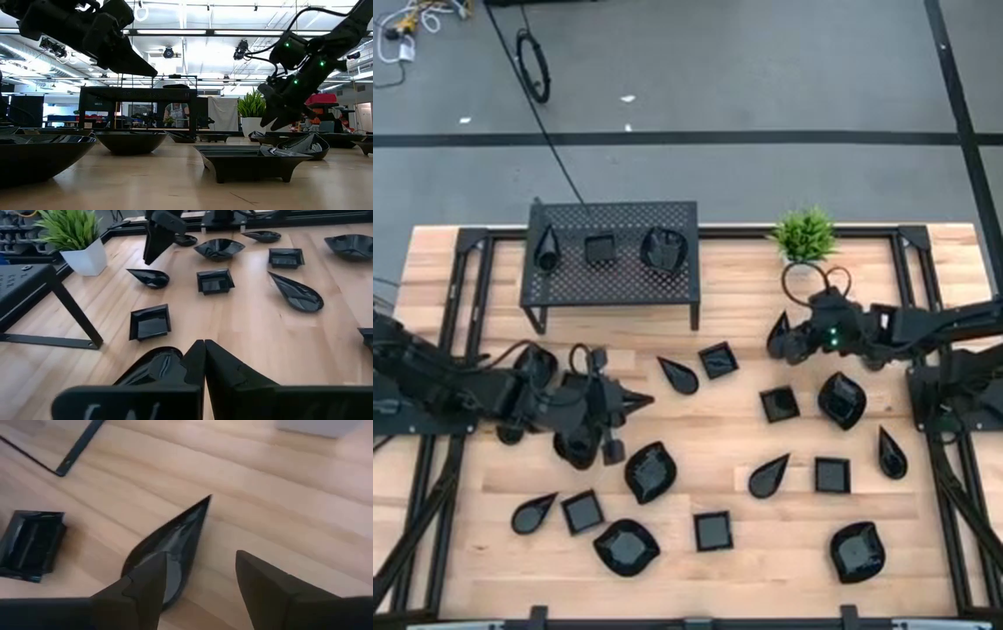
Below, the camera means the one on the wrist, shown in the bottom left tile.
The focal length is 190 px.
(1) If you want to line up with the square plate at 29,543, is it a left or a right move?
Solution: left
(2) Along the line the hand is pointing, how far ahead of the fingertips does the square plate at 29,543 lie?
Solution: 65 millimetres
